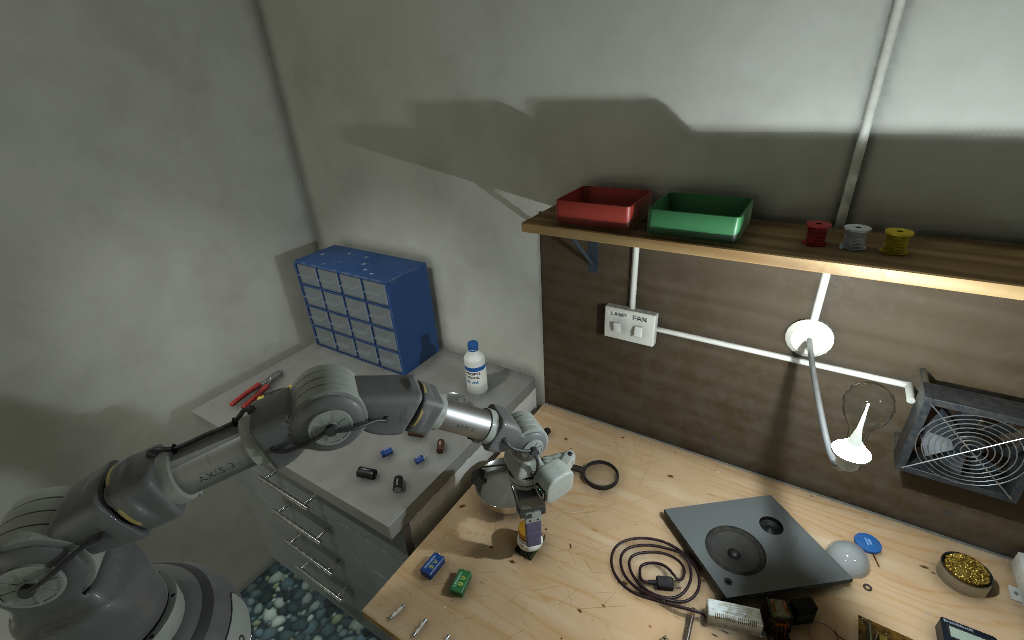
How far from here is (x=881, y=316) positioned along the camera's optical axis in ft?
2.759

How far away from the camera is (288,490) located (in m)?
1.259

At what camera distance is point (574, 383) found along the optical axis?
1.294 meters

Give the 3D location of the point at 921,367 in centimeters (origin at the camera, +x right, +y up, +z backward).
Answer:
(71.9, -8.3, -84.1)

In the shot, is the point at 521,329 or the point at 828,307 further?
the point at 521,329

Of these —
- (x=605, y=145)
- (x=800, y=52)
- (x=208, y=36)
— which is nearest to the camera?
(x=800, y=52)

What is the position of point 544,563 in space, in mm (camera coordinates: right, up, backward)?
(64, -478, -941)

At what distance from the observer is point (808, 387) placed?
37.87 inches

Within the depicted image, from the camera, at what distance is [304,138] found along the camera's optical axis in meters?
1.466

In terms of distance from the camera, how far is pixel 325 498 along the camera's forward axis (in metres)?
1.057

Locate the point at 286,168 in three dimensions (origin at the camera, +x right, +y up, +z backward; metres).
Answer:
(-0.711, 0.478, -1.510)

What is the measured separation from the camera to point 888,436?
920mm

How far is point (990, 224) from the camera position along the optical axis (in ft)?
2.354

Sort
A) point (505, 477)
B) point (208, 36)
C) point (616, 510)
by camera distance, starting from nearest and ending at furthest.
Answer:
1. point (616, 510)
2. point (505, 477)
3. point (208, 36)

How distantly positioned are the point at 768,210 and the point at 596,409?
655mm

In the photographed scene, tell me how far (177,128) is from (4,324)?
59.3cm

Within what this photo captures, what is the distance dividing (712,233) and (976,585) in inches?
30.28

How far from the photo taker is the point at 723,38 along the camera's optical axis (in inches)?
31.34

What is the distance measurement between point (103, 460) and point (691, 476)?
1494 mm

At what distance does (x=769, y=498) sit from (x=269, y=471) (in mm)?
1219

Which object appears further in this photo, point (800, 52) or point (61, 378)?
point (61, 378)

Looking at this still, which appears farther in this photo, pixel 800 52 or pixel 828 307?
pixel 828 307

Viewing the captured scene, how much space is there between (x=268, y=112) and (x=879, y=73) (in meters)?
1.480
